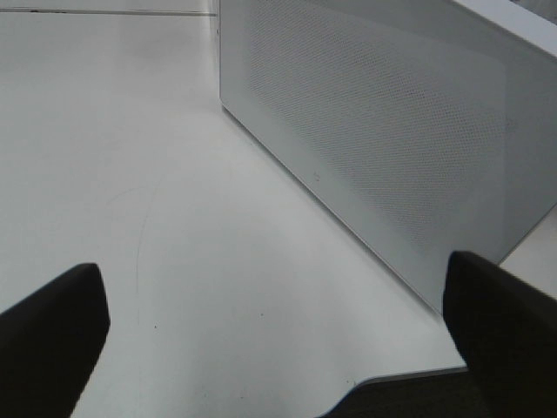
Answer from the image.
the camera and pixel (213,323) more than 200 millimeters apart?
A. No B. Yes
B.
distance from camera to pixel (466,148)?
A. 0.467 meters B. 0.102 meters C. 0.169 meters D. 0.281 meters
D.
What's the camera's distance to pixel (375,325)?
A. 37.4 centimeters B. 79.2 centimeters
A.
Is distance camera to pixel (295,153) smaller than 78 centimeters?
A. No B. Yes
B.
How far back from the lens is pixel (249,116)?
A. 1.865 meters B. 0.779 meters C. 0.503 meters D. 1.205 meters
C.
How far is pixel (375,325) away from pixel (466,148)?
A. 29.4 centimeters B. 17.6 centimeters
B.
